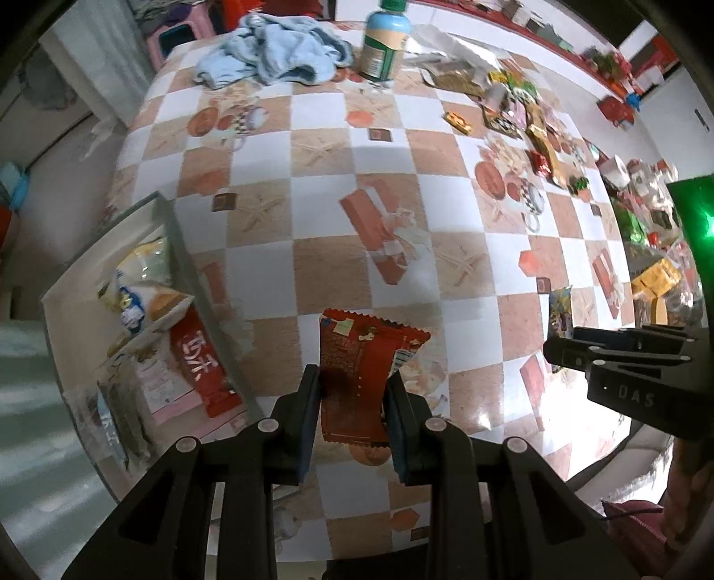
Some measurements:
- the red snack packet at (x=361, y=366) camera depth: 0.10 m
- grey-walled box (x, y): (x=188, y=268)
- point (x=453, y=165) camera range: 0.26 m
